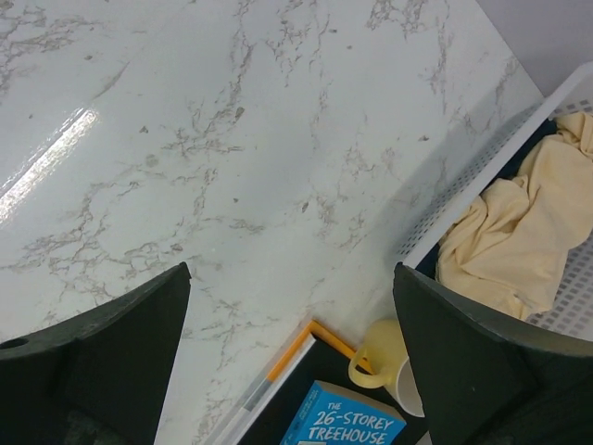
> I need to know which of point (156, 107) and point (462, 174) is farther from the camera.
I think point (462, 174).
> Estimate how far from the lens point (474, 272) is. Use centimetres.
Depth: 41.1 cm.
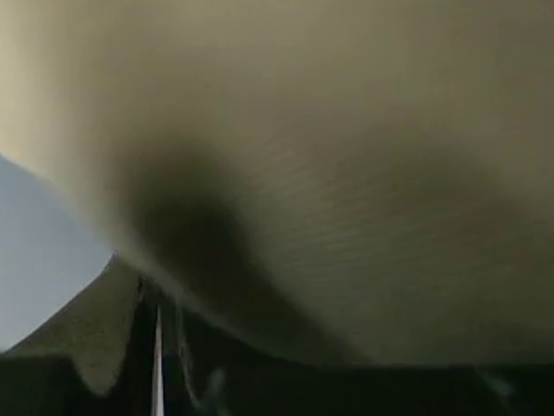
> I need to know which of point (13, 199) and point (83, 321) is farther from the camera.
I think point (13, 199).
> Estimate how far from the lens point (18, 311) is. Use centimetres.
Depth: 21.9 cm.
